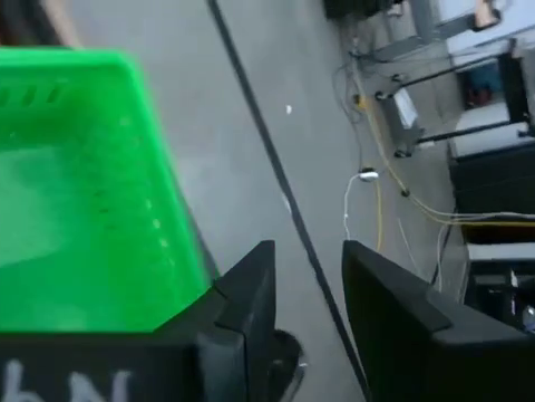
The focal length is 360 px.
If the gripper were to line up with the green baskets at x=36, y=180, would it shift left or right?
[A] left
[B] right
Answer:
[A]
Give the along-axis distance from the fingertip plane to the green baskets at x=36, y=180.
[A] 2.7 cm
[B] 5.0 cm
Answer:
[B]
